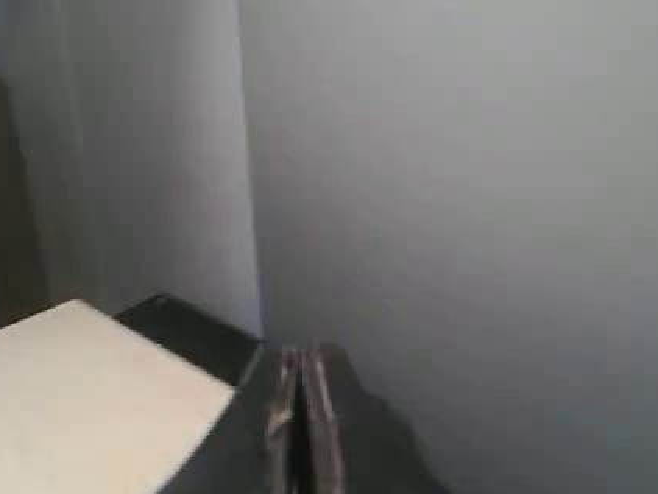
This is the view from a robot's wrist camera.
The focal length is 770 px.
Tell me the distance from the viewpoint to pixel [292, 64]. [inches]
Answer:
27 in.
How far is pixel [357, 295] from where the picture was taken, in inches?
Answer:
30 in.
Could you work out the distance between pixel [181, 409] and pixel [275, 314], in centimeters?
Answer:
15 cm.
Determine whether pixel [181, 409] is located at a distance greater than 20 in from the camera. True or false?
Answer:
True.
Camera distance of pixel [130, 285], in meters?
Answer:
1.10 m.
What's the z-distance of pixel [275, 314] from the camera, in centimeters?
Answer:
85 cm.
